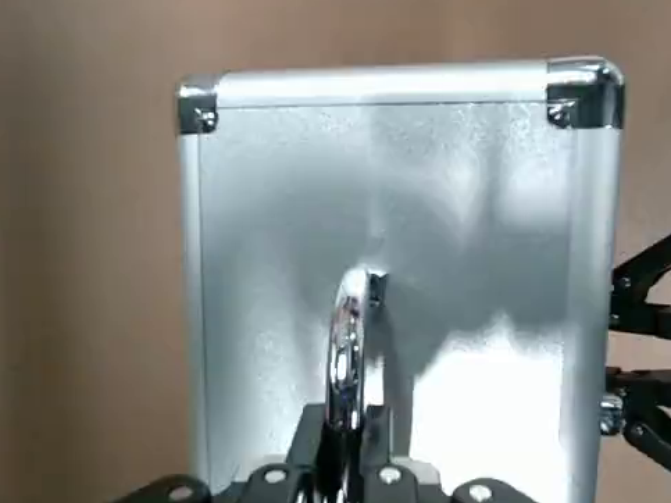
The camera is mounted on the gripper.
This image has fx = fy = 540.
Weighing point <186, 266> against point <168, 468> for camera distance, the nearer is point <186, 266>.
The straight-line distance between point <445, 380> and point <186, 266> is 0.09 m.
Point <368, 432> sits 0.13 m from the camera.
